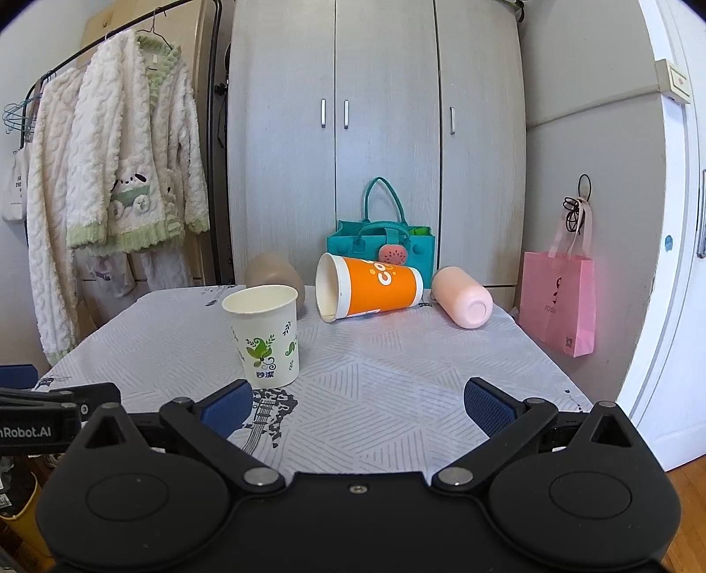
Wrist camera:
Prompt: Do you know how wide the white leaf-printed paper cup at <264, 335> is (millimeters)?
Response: 55

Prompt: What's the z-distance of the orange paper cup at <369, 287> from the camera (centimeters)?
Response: 41.8

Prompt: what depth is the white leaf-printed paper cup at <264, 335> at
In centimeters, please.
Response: 26.2

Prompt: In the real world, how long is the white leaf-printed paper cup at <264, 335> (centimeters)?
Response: 9.7

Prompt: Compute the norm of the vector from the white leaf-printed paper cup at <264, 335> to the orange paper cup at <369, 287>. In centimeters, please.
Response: 18.7

